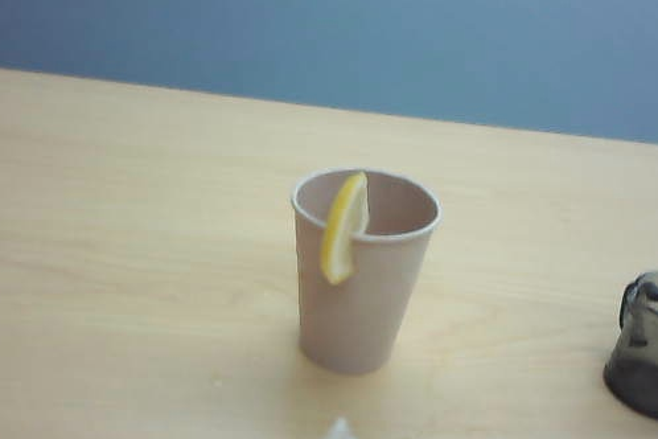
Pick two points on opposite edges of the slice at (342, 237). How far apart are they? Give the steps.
Physical size ≈ 4.9 cm
Edges: (328, 282), (363, 171)
Apparent size = √((363 - 328)² + (282 - 171)²) = 116 px
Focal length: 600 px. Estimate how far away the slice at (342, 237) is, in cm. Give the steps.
Distance = focal length · physical size / apparent size = 600 · 4.9 / 116 = 25.3 cm
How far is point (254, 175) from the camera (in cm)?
51.8
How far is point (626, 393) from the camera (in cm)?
32.2
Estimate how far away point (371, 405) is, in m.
0.303
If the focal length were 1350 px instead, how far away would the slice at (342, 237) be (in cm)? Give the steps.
Distance = focal length · physical size / apparent size = 1350 · 4.9 / 116 = 57.0 cm
